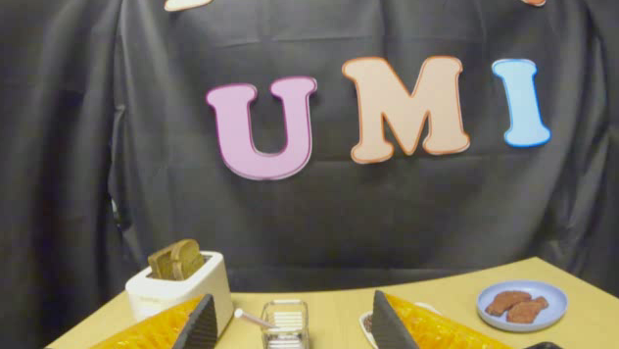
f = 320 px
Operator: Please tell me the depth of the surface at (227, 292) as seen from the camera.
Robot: Around 52.1cm
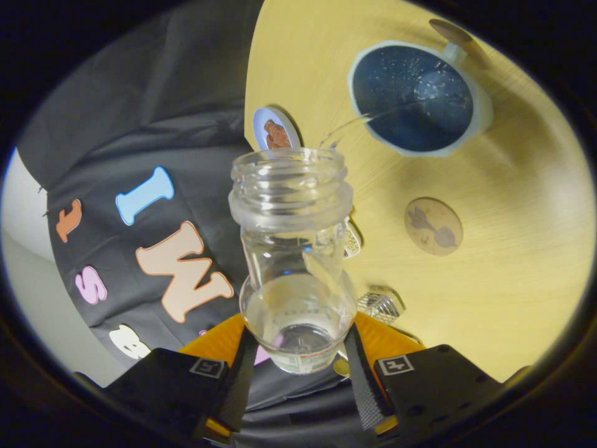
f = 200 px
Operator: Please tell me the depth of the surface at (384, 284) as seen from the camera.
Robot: Around 37.9cm
